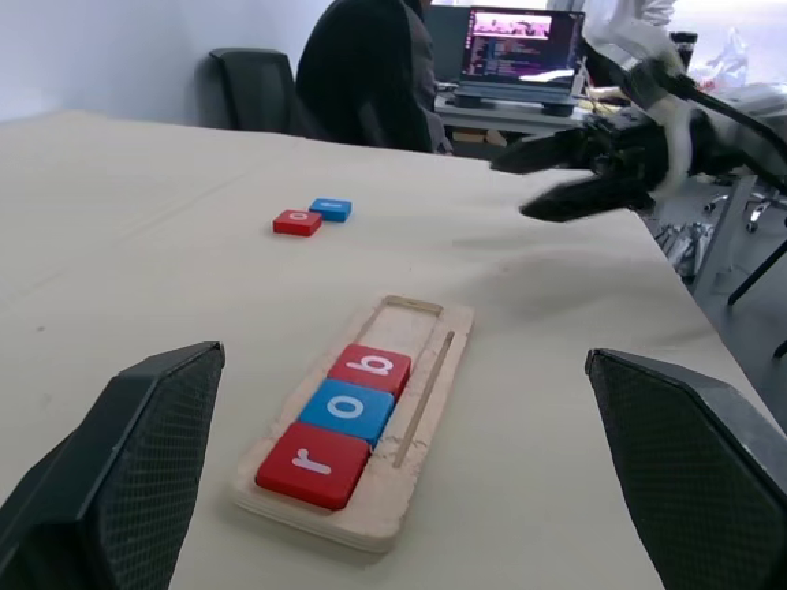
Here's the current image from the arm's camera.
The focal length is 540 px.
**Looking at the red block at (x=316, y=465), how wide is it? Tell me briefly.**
Approximately 3.1 cm.

